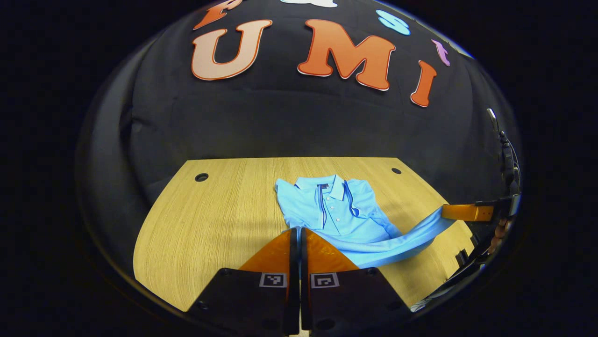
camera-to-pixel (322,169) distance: 571 millimetres
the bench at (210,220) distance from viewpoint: 324 millimetres
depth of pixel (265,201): 406 millimetres
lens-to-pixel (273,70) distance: 384 millimetres
